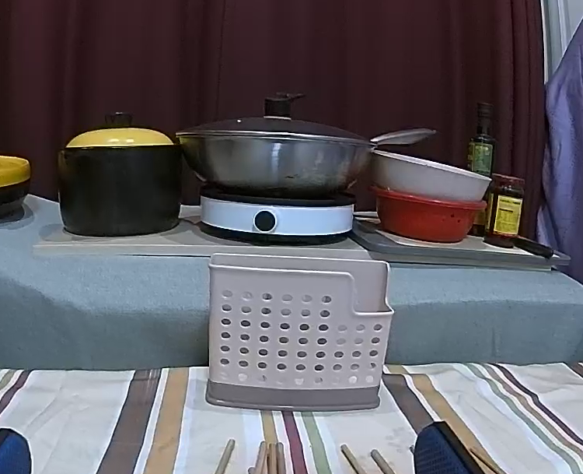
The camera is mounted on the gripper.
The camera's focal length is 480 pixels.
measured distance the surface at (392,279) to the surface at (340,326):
0.24m
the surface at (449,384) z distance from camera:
0.54m
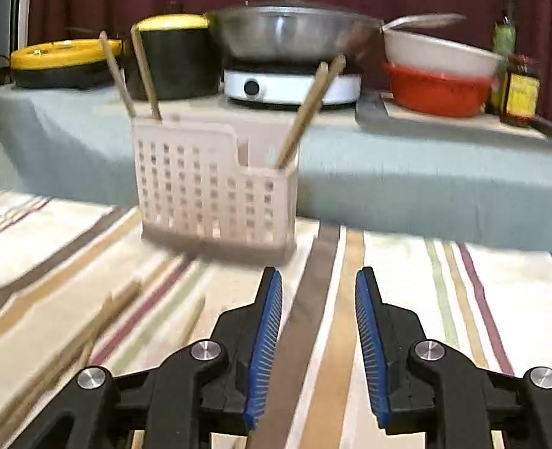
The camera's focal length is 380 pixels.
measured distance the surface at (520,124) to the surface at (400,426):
0.65m
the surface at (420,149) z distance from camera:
0.51m
